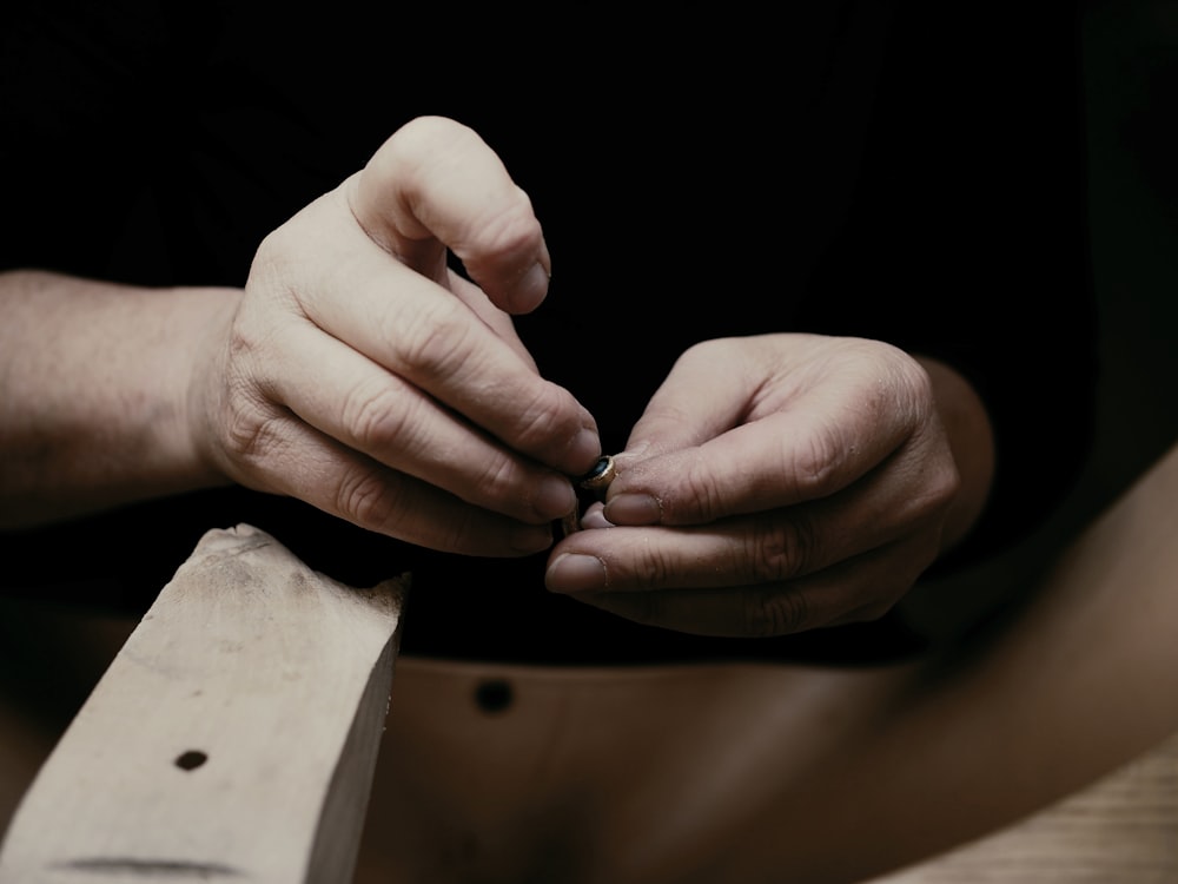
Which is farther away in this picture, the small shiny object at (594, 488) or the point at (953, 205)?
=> The more distant is the point at (953, 205).
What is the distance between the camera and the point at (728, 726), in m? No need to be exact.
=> It's 0.47 metres away.
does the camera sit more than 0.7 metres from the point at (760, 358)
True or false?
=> false
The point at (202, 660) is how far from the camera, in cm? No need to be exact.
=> Around 30 centimetres.
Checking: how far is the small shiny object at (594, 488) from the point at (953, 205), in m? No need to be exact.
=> Around 0.21 metres, point to point.
